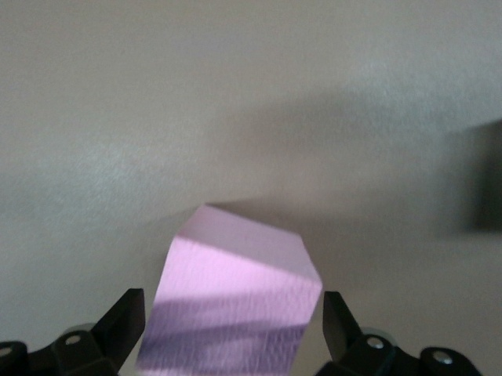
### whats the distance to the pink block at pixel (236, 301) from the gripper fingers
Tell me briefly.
From the end effector fingertips to the pink block at pixel (236, 301) it is 5.2 cm.

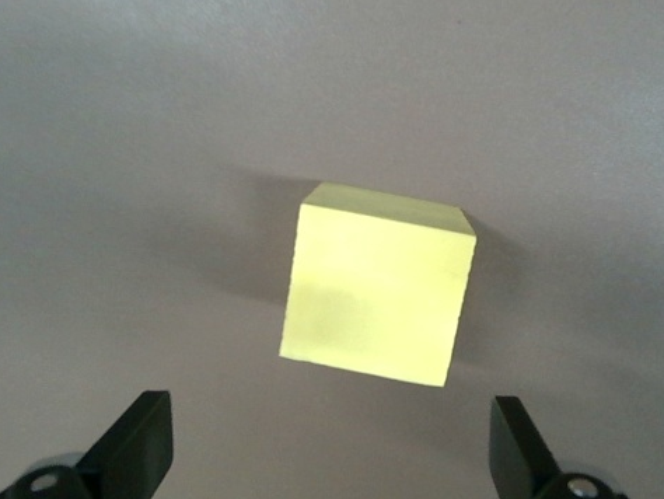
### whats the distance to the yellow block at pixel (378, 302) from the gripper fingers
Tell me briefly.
From the end effector fingertips to the yellow block at pixel (378, 302) it is 4.8 cm.

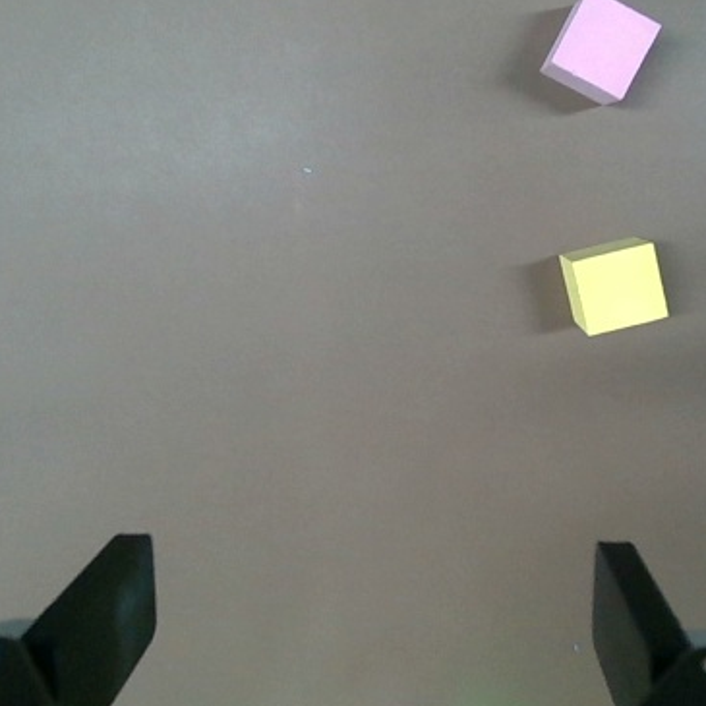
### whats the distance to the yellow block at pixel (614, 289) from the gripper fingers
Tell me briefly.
From the end effector fingertips to the yellow block at pixel (614, 289) it is 44.7 cm.

